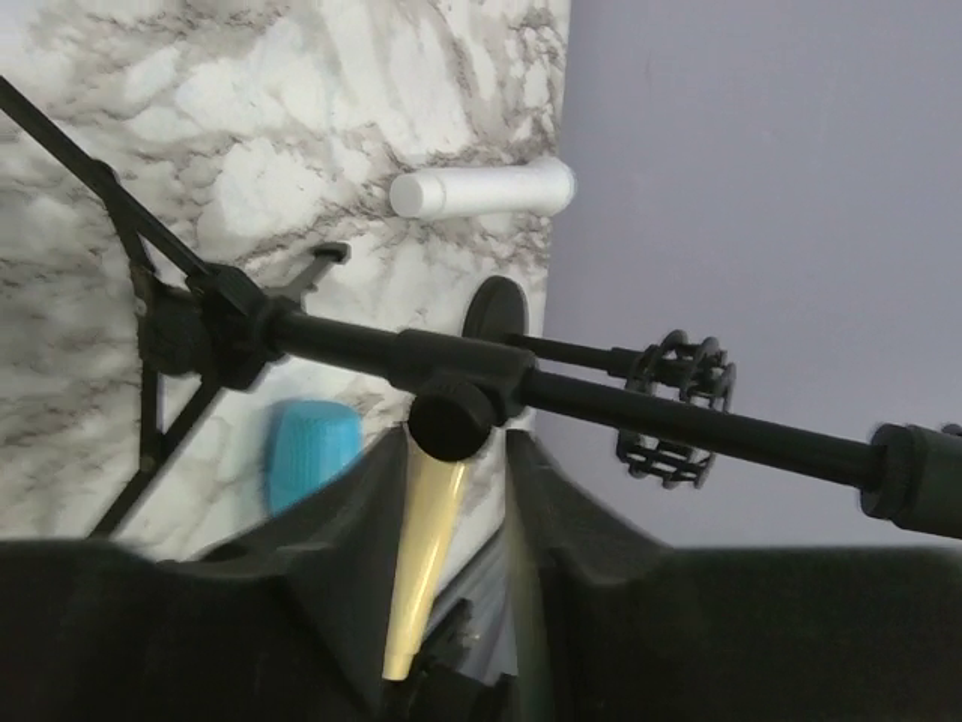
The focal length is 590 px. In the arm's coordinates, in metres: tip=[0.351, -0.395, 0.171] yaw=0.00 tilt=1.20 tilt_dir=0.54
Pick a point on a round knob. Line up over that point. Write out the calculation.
Round knob: at (450, 418)
Going straight down, the gripper lands at: (222, 390)
Gap right in the picture ≈ -0.011 m, ignoring height (the point only appears right of the landing spot because of the viewpoint)
Gap up in the picture ≈ 0.012 m, ignoring height (the point only appears below the landing spot because of the viewpoint)
Picture right, in the arm's axes = (cos(yaw), sin(yaw)) = (cos(0.00), sin(0.00)) = (1.000, 0.000)
Picture up, in the arm's axes = (-sin(yaw), cos(yaw)) = (0.000, 1.000)
Move = gap right * picture right + gap up * picture up = -0.011 * (1.000, 0.000) + 0.012 * (0.000, 1.000) = (-0.011, 0.012) m
Goal = tip + move = (0.351, -0.395) + (-0.011, 0.012) = (0.340, -0.383) m
Length of the move = sqrt((-0.011)^2 + 0.012^2) = 0.016 m
Lined up already (within 0.02 m)? 0.016 < 0.02, so yes
